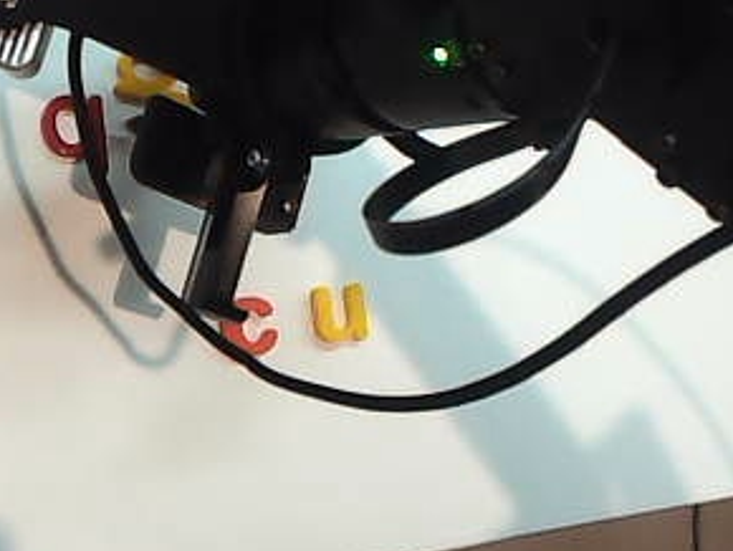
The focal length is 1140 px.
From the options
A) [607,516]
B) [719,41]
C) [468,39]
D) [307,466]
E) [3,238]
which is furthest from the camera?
[607,516]

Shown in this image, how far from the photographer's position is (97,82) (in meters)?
0.439

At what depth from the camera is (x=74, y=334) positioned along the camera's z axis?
425 millimetres

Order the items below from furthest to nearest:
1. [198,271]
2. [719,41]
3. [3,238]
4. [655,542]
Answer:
[655,542] → [3,238] → [198,271] → [719,41]

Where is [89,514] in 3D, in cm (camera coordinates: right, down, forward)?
(-10.0, 8.6, 42.0)

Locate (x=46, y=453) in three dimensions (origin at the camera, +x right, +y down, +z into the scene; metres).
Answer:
(-0.115, 0.064, 0.416)

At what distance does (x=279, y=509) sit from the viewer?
45.1 cm

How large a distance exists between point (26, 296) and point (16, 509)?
75mm

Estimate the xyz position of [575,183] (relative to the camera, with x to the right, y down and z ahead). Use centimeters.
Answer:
(9.7, -4.3, 53.2)

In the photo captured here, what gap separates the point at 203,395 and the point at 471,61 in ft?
0.740

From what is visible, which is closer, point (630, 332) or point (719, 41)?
point (719, 41)

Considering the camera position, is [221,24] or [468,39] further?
[221,24]

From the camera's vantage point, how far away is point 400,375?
0.480 m

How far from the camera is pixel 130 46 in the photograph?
32.6cm

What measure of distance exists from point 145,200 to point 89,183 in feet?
0.073

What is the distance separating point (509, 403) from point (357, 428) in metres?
0.073

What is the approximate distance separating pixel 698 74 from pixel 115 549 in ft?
0.964

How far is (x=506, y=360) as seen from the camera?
503 millimetres

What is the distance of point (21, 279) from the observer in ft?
1.376

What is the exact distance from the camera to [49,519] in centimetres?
41.4

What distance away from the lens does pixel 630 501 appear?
0.522 metres

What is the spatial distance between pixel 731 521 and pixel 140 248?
4.058 ft

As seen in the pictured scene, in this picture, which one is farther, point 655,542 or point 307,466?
point 655,542
